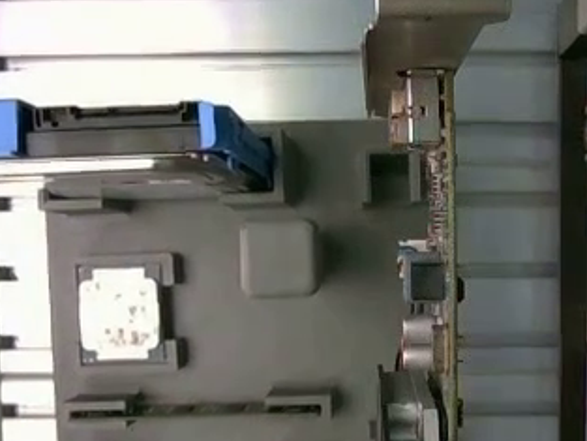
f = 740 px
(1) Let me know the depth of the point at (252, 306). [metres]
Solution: Around 0.420 m.
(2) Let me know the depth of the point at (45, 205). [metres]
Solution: Around 0.399 m.
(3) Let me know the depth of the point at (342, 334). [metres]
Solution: Around 0.414 m.
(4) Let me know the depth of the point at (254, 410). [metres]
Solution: Around 0.399 m.
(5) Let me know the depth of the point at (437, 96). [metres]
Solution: Around 0.150 m.
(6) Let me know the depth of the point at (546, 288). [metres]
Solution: Around 0.405 m.
